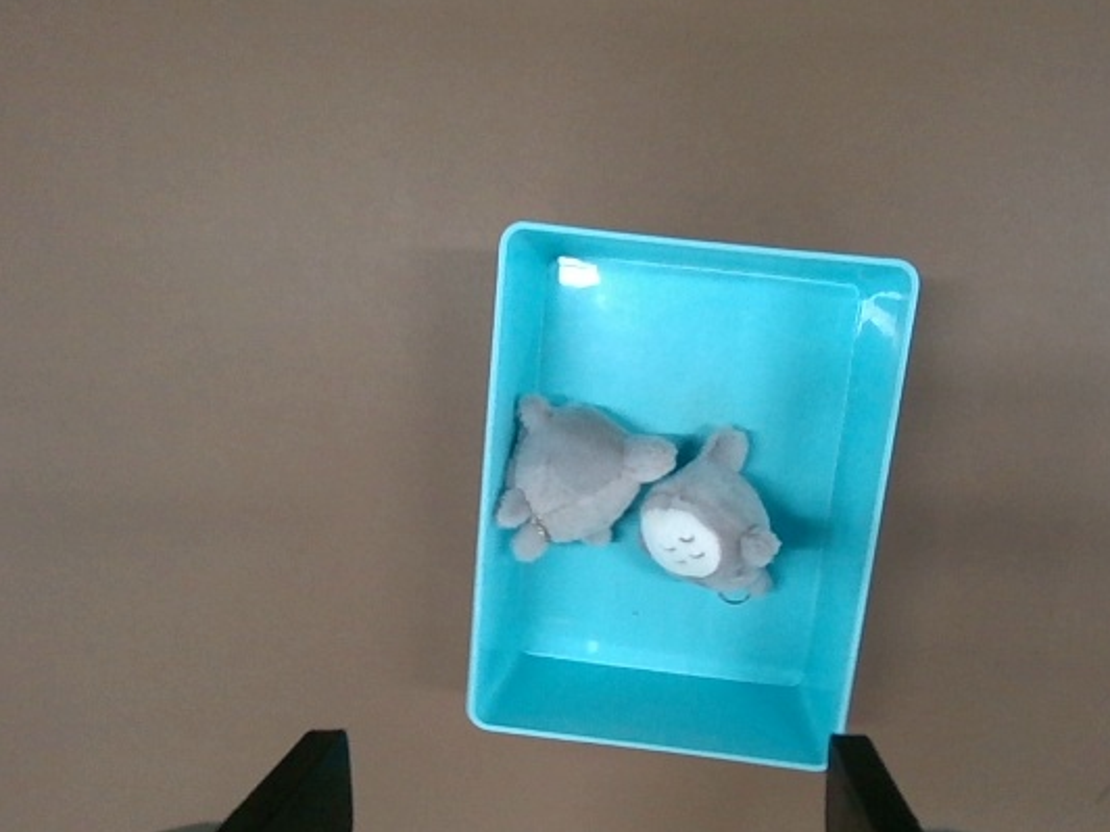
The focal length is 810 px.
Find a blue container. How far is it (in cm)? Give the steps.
Position in the image: (866, 491)
Edge pixels: (482, 474), (878, 518)
Apparent size = sqrt((878 - 482)^2 + (518 - 474)^2) = 398 px
True size ≈ 24.6 cm
Distance from the camera = focal length * true size / apparent size = 810 * 24.6 / 398 = 50.1 cm
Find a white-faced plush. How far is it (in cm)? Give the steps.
Position in the image: (706, 532)
Edge pixels: (686, 465), (727, 594)
Apparent size = sqrt((727 - 686)^2 + (594 - 465)^2) = 135 px
True size ≈ 9.4 cm
Distance from the camera = focal length * true size / apparent size = 810 * 9.4 / 135 = 56.4 cm
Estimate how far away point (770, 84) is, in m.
0.54
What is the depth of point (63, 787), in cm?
66.9
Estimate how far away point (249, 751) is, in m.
0.65
